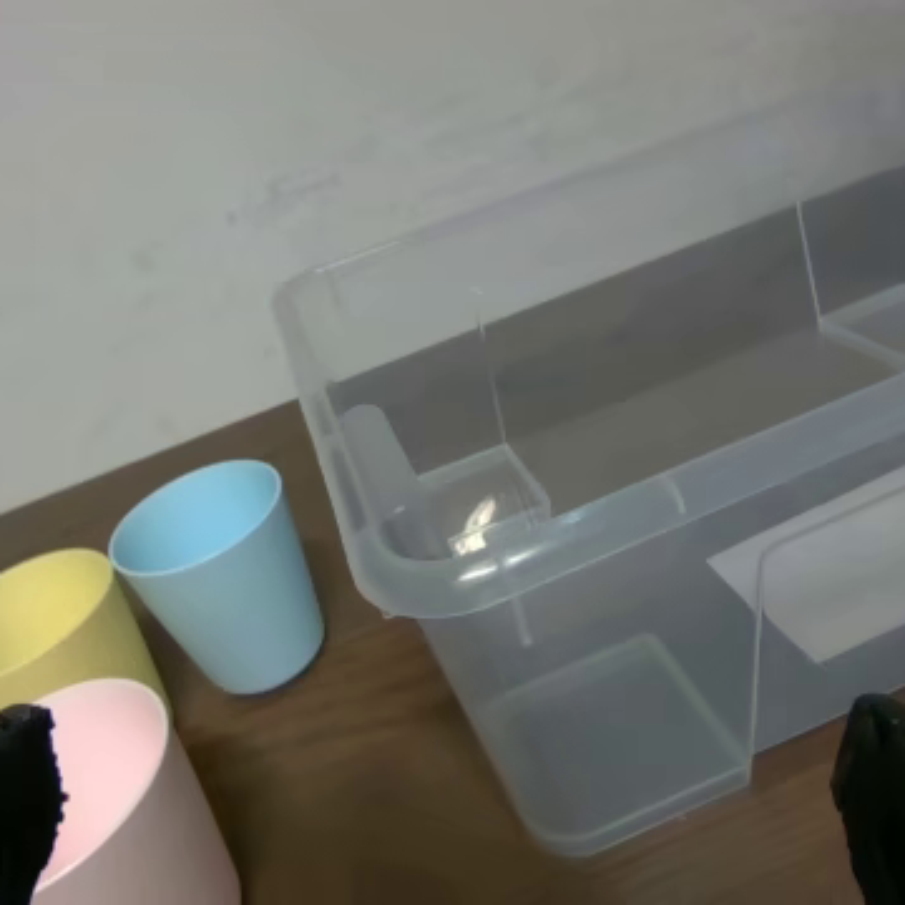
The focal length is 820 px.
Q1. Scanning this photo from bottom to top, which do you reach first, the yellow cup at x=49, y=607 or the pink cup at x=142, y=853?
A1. the pink cup

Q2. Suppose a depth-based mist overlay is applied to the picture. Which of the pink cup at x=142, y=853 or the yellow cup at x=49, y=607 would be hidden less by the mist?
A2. the pink cup

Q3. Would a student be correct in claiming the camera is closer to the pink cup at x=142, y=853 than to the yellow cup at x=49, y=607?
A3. yes

